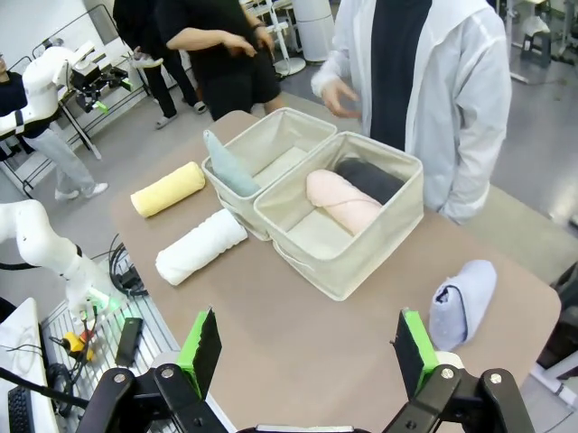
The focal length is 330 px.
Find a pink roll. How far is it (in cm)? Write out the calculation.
Location: (352, 207)
Edge pixels: (329, 213), (351, 184)
Span in pixels = sqrt((351 - 329)^2 + (213 - 184)^2) = 36 px
Actual span: about 7.5 cm
Distance from the camera = focal length * actual span / span in pixels = 330 * 7.5 / 36 = 68.8 cm
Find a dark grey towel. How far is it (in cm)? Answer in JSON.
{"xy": [368, 178], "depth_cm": 68.5}
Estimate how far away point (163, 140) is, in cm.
300.4
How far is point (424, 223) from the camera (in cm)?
66.9
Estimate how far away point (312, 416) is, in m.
0.489
